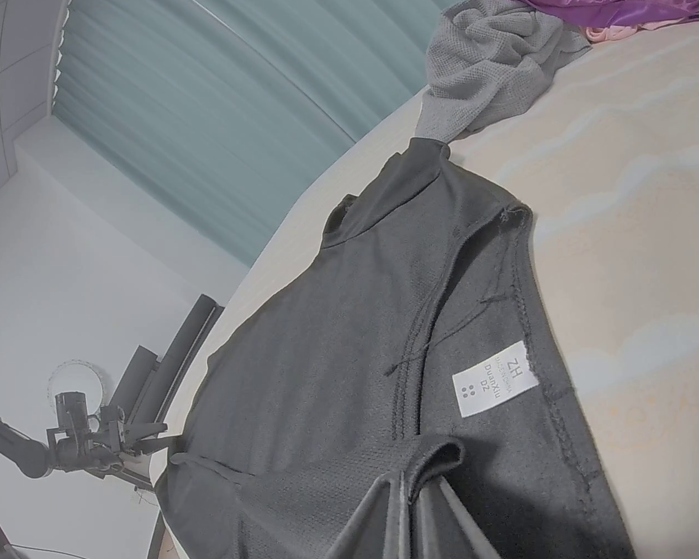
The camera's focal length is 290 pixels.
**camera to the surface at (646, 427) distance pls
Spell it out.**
four centimetres

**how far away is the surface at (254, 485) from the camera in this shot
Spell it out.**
fifteen centimetres

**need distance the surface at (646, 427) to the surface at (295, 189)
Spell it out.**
two hundred eight centimetres

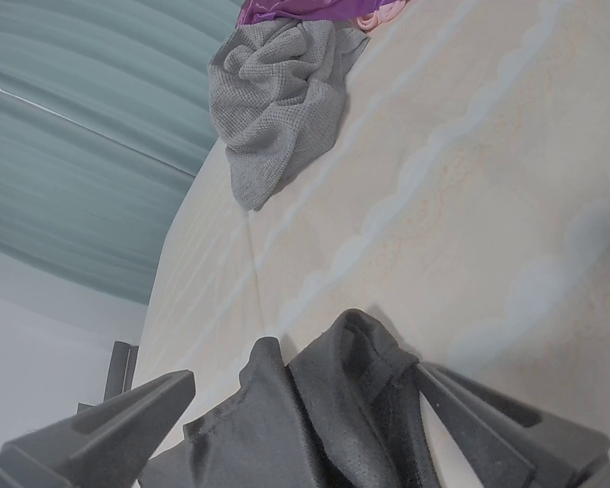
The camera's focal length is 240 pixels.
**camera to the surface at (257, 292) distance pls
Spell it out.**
twenty centimetres

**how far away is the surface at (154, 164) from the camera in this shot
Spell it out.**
one hundred thirty-four centimetres

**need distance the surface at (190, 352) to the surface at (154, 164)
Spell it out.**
one hundred forty-seven centimetres

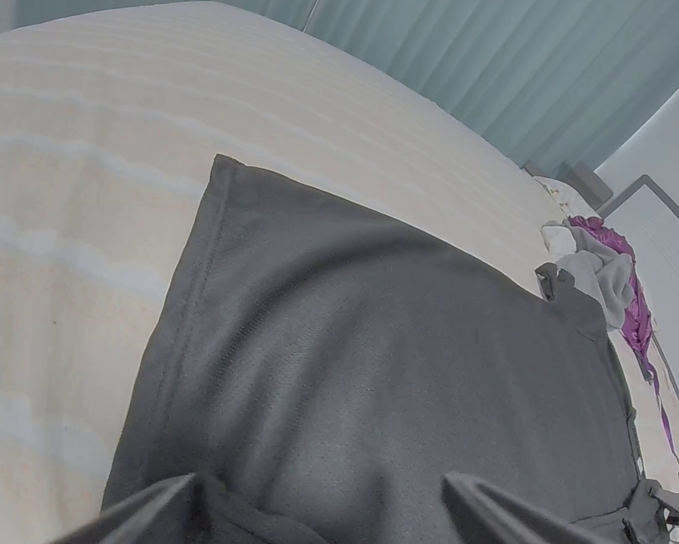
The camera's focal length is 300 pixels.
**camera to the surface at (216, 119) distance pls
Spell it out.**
twenty-five centimetres

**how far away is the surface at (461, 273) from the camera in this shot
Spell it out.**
twenty-six centimetres

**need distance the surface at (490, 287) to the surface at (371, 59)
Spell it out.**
one hundred forty centimetres

